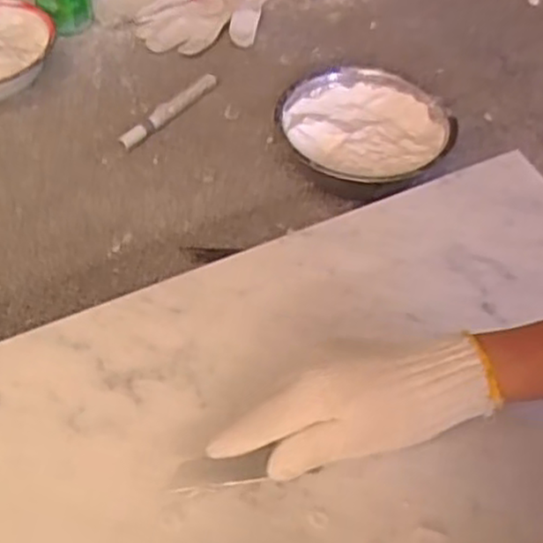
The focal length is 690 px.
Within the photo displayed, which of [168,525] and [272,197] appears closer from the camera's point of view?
[168,525]

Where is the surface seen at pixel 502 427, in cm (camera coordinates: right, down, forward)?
(15.2, 10.5, 46.3)

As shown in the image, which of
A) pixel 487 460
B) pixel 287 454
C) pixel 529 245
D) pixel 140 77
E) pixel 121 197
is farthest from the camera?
pixel 140 77

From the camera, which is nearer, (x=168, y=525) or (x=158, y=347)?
(x=168, y=525)

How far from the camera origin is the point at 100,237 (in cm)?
63.3

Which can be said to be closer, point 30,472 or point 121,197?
point 30,472

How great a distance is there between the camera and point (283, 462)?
40.5 centimetres

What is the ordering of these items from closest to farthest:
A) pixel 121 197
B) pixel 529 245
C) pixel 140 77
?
pixel 529 245, pixel 121 197, pixel 140 77

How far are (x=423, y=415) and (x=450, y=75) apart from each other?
509mm

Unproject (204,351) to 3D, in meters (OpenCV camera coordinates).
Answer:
(-0.048, 0.058, 0.494)

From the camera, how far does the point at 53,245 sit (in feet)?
2.063

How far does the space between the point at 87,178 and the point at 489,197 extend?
14.60 inches

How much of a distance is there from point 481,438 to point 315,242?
0.193m

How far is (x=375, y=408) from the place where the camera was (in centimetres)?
39.6

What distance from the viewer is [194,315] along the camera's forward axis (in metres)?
0.507

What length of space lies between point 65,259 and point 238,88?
30.0cm

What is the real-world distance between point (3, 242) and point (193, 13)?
16.12 inches

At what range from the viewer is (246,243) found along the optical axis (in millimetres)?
634

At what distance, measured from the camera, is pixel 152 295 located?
20.11 inches

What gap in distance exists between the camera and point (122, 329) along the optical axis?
49.5 centimetres

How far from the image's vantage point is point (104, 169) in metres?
0.696

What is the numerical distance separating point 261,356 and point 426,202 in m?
0.194

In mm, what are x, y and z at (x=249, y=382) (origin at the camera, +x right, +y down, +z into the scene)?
(-16, 78, 481)
